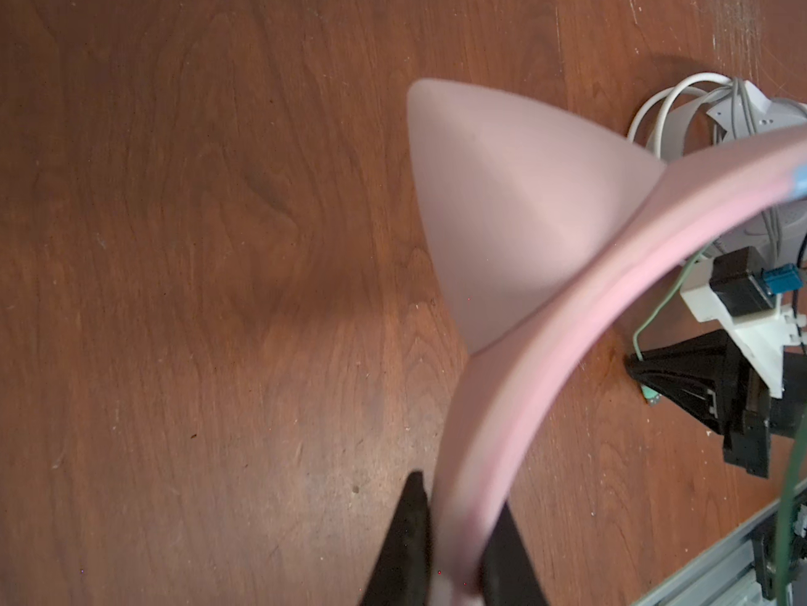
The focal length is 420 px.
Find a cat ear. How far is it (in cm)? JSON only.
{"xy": [531, 182], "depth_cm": 6.7}
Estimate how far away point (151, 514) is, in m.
0.206
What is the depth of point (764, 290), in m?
0.260
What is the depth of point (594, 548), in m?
0.349
